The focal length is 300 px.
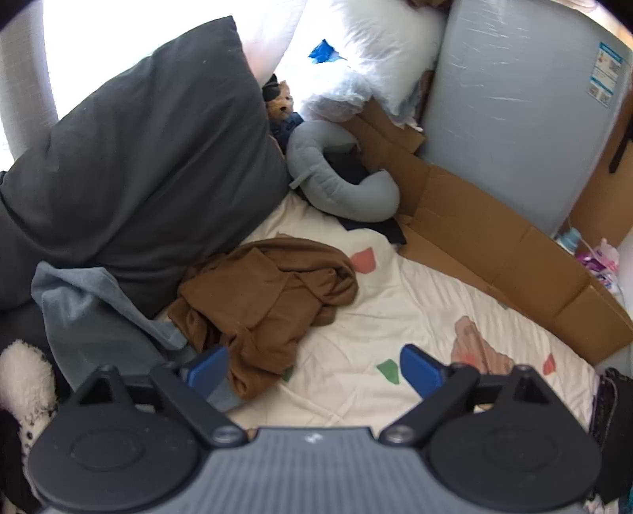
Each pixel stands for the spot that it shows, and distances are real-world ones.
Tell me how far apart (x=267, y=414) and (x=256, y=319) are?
0.146 meters

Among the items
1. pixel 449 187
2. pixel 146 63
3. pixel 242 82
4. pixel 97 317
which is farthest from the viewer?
pixel 449 187

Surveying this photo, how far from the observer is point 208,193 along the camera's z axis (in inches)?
18.84

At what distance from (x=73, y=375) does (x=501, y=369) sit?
736 mm

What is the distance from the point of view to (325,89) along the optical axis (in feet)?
1.824

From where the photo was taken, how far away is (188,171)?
0.428 metres

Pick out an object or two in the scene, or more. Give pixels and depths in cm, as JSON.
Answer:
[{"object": "crumpled brown garment", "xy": [269, 304], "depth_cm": 45.0}, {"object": "teddy bear", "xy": [280, 103], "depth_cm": 56.6}, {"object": "cream printed bedsheet", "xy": [396, 316], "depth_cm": 56.3}, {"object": "grey neck pillow", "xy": [333, 176], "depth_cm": 58.2}, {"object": "blue-grey garment", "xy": [90, 316], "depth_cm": 22.1}, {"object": "dark grey pillow", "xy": [138, 158], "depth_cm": 36.1}]

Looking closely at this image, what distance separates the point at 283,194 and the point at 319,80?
0.955 ft

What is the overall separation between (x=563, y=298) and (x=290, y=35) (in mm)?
877

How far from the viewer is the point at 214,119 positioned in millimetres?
417

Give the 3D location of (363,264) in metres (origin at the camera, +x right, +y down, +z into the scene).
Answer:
(0.102, -0.025, 0.596)

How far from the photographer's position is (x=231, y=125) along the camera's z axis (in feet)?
1.474

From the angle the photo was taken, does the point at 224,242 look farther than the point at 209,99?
Yes

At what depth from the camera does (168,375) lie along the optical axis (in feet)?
0.273

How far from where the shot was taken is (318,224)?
62.3 centimetres

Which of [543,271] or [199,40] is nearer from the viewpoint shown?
[199,40]

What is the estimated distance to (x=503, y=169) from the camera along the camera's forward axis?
1.732 ft

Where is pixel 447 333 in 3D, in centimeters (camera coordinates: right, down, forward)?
(27.6, 11.8, 55.6)
